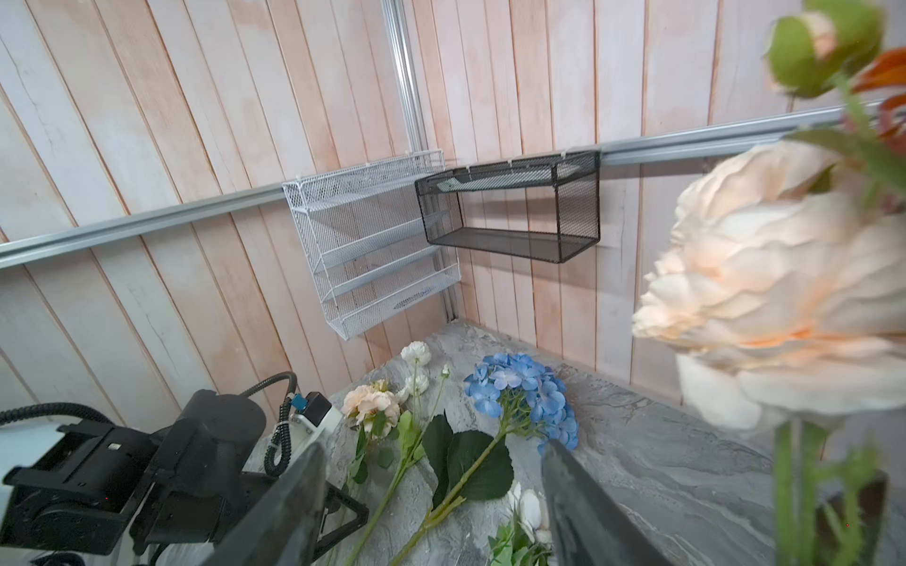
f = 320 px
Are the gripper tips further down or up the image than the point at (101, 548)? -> In the image, the gripper tips appear further up.
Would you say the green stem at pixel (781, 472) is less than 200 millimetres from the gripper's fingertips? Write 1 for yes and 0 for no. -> 1
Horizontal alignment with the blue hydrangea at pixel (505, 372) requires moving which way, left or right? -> I'm going with right.
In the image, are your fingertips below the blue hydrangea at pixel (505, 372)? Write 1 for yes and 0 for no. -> 1.
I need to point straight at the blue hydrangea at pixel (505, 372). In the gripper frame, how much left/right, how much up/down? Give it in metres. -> Shift 0.112 metres to the right and 0.233 metres down.
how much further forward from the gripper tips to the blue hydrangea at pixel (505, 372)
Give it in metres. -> 0.288 metres along the approach axis.
